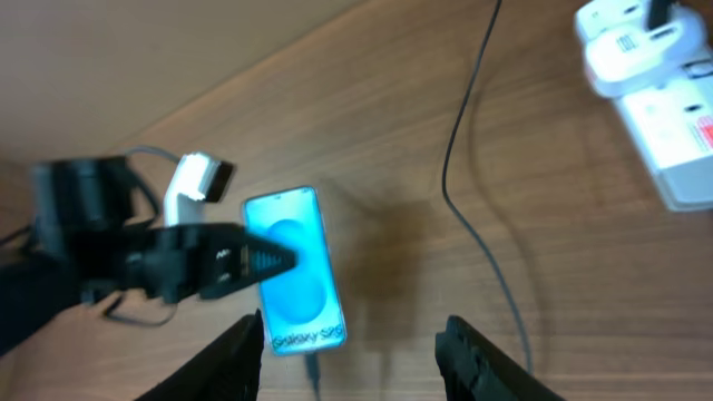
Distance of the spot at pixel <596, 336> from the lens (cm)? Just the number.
28.0

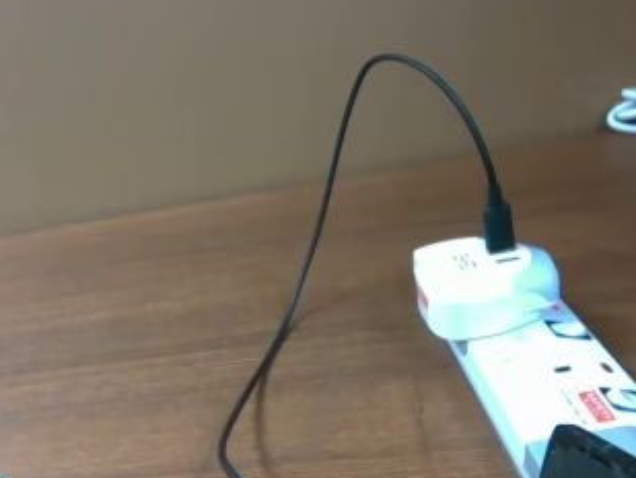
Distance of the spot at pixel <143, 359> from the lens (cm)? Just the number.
42.7

